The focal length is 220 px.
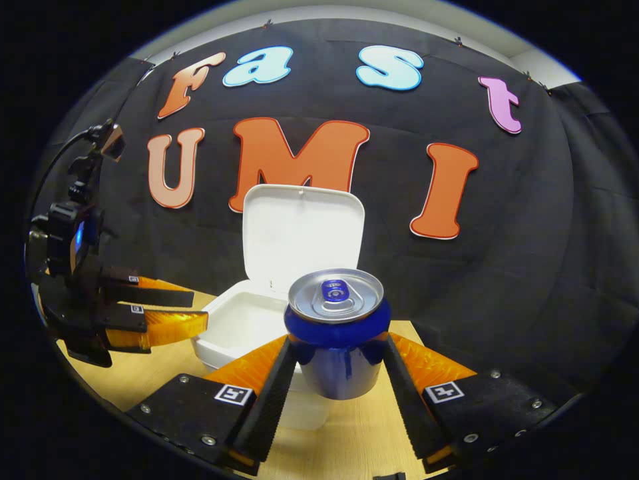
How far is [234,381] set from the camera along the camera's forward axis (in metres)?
0.078

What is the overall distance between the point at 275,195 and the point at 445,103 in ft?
1.660

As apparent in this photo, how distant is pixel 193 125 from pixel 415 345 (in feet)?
2.462

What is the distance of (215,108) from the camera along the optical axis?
44.9 centimetres

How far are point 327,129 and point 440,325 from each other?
0.767 m

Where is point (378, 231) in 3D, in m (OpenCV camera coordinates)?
(0.151, -0.025, 0.533)

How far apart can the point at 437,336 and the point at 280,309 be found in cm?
60.6

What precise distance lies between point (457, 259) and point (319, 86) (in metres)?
0.665

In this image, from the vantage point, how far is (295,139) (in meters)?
0.464

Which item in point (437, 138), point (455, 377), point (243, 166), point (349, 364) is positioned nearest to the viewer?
point (455, 377)

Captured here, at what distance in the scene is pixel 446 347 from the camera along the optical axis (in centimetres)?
57.8

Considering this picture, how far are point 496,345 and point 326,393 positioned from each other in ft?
2.358

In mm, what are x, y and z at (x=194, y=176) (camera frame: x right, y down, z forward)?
(-384, -219, 539)

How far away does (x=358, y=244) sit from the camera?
315mm

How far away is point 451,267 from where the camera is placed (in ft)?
1.788

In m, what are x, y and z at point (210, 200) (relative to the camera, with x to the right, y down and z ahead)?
(-0.327, -0.134, 0.564)

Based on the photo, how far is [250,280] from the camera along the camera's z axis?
1.219 ft

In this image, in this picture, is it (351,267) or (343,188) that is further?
(343,188)

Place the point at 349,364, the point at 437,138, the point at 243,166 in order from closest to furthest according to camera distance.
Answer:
1. the point at 349,364
2. the point at 437,138
3. the point at 243,166

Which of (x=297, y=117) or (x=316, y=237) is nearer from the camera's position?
(x=316, y=237)

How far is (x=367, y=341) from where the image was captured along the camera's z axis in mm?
98

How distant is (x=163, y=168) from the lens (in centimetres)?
53.5

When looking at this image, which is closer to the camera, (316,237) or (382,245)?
(316,237)
